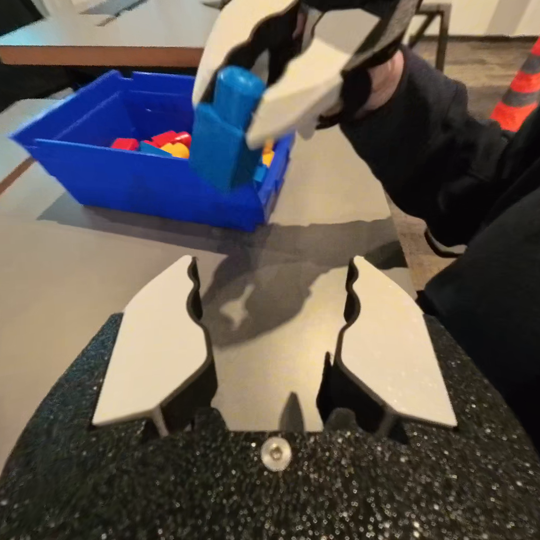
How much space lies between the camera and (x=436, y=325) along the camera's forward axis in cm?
8.3

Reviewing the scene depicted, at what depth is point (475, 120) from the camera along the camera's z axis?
24.4 cm

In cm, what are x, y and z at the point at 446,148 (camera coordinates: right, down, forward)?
(16.6, -11.3, 24.2)

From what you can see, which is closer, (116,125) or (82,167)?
(82,167)

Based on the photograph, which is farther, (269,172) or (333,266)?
(269,172)

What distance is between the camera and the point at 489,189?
248mm

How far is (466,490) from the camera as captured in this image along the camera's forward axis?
47 mm

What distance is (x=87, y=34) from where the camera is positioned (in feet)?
1.890

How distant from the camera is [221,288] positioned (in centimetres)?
29.4

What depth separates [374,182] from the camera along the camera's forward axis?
1.338ft

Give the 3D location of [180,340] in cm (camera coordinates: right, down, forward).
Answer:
(-2.7, 2.2, 7.8)

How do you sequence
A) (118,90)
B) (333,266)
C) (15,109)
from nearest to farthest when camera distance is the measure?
1. (333,266)
2. (118,90)
3. (15,109)

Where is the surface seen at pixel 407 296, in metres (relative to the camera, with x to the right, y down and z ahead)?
(0.052, 0.010, 0.097)

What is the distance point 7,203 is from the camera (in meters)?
0.388

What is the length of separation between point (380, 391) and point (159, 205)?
344 millimetres

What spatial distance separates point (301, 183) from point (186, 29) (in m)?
0.512

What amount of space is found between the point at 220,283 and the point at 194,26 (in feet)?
2.219

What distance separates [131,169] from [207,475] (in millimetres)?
321

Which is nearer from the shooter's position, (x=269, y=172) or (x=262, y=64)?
(x=262, y=64)

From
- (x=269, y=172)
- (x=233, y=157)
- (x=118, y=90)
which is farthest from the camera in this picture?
(x=118, y=90)

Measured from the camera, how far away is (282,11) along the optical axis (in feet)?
0.466

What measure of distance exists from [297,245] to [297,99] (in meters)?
0.209

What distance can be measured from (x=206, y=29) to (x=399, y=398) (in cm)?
80.7
